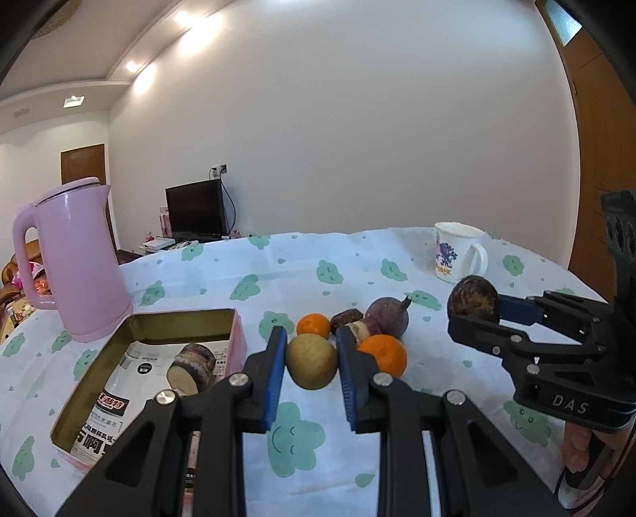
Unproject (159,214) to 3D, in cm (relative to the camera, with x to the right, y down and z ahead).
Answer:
(-157.6, -59.8, 212.4)

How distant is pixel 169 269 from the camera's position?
392 mm

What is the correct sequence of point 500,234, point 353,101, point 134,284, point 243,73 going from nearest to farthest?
point 134,284
point 500,234
point 353,101
point 243,73

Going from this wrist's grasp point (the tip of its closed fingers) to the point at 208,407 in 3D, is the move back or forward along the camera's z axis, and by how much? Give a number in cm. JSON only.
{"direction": "back", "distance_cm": 6.8}

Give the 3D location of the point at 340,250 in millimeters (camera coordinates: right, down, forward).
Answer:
(55, -40, 456)

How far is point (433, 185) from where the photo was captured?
45.37 inches

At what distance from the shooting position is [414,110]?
1032 millimetres

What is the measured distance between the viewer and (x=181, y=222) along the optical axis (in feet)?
6.335

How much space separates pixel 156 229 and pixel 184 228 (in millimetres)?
846

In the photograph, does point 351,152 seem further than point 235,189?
No

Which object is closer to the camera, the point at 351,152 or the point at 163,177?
the point at 351,152

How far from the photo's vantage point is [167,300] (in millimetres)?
357

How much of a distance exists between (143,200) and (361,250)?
9.897ft

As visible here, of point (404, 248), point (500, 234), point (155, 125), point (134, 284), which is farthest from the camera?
point (155, 125)

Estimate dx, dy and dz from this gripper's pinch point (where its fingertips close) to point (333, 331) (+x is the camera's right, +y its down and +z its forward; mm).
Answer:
(25, 32, 138)

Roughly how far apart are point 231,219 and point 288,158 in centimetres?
68.6

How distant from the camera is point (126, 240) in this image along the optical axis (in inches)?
116.13

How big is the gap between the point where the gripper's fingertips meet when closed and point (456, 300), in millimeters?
96

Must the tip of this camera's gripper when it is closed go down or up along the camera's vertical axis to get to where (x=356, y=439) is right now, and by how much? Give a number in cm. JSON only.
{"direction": "down", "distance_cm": 9.2}

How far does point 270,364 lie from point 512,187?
58.64 inches

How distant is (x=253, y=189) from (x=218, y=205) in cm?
29.8

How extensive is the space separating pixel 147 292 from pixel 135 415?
10.63 inches

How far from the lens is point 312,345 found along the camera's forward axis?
0.346ft

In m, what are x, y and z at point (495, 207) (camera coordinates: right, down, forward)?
(1.012, -0.357, 1.025)

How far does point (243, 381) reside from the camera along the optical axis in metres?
0.076

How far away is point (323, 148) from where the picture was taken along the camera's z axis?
1341 millimetres

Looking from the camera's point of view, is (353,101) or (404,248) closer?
(404,248)
